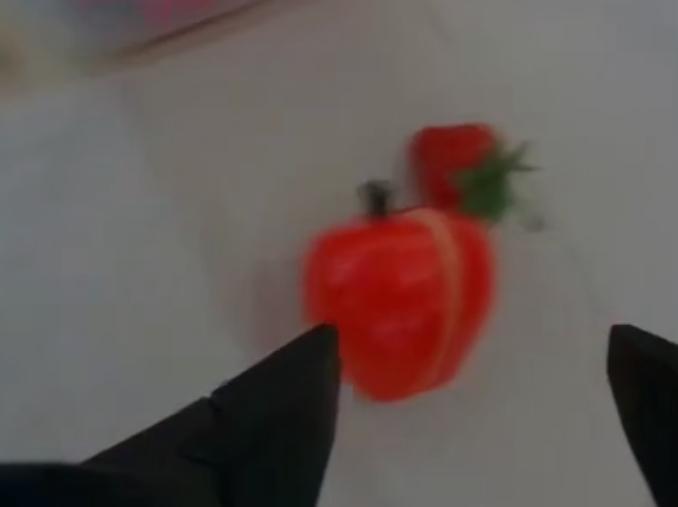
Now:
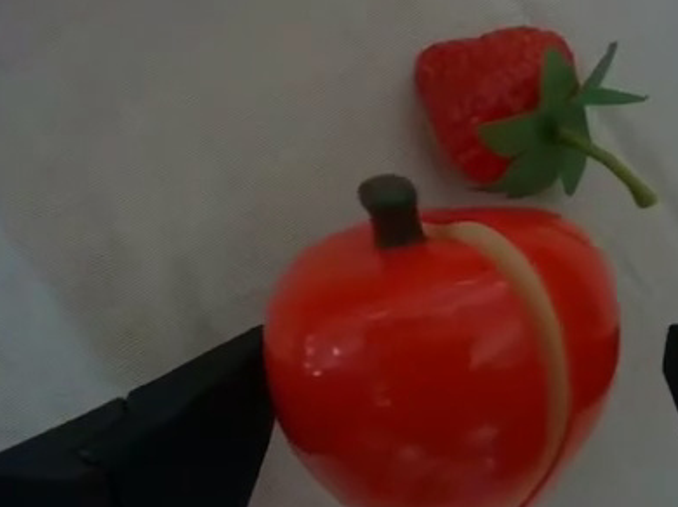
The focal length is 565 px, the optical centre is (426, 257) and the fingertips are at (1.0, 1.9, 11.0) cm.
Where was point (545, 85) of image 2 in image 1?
[484, 157]
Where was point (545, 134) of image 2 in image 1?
[483, 184]
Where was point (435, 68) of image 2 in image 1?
[425, 140]
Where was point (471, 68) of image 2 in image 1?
[446, 143]
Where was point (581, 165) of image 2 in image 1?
[503, 205]
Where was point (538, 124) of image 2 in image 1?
[479, 178]
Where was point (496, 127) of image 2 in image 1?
[455, 177]
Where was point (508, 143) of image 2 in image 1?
[461, 186]
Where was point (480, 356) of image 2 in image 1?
[417, 277]
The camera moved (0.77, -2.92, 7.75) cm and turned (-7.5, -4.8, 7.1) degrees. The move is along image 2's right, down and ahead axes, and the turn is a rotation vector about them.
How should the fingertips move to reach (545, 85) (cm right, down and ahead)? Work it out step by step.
In image 1: (484, 157)
Lens distortion: small
With the camera's turn undone = (484, 157) rotated by (7.5, 4.8, -7.1) degrees = (517, 67)
Shift in x = 517 − 545 = -28 px
Pixels from centre = 517 − 426 = 91 px
Depth = (focal length × move right − pixels from centre × move ahead) / shift = (565 × 0.77 − 91 × 7.75) / (-28) = (435.05 − 705.25) / (-28) = -270.2 / (-28) = 9.7 cm
Right of the camera = (x − centre x) × depth / focal length = (545 − 426) × 9.7 / 565 = 2.0 cm
Down from the camera = (y − centre y) × depth / focal length = (85 − 257) × 9.7 / 565 = -3.0 cm
From the fingertips = (right, down, depth) − fingertips = (2.0, -3.0, 9.7) − (1.0, 1.9, 11.0) = (1.0, -4.9, -1.3) cm
Is that point where the fingertips would close? no
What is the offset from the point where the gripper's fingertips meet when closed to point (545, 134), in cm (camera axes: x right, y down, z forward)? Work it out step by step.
In image 1: (483, 184)
Lens distortion: small
With the camera's turn undone = (483, 184) rotated by (7.5, 4.8, -7.1) degrees = (519, 96)
Shift in y = 96 − 134 = -38 px
Pixels from centre = 96 − 257 = -161 px
Depth = (focal length × move down − pixels from centre × move ahead) / shift = (565 × (-2.92) − (-161) × 7.75) / (-38) = (-1649.8 − (-1247.75)) / (-38) = -402.05 / (-38) = 10.6 cm
Right of the camera = (x − centre x) × depth / focal length = (545 − 426) × 10.6 / 565 = 2.2 cm
Down from the camera = (y − centre y) × depth / focal length = (134 − 257) × 10.6 / 565 = -2.3 cm
From the fingertips = (right, down, depth) − fingertips = (2.2, -2.3, 10.6) − (1.0, 1.9, 11.0) = (1.2, -4.2, -0.4) cm
Is that point where the fingertips would close? no
